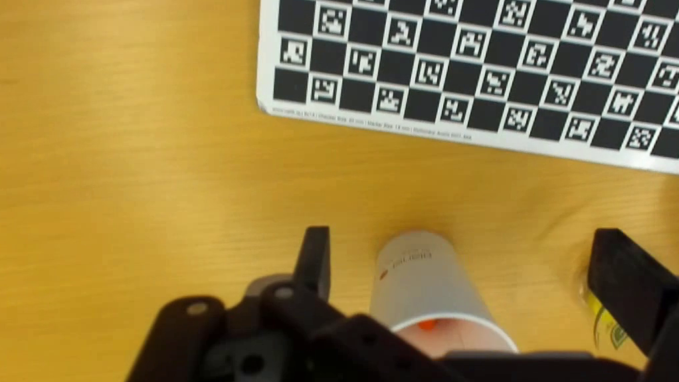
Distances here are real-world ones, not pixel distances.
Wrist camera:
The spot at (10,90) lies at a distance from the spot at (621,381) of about 351 mm.
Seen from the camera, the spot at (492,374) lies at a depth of 90 mm.
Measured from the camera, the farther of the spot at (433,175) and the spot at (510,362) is the spot at (433,175).
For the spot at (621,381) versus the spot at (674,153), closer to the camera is the spot at (621,381).
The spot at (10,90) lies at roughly 311 mm from the camera.
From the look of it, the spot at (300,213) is 337 mm from the camera.
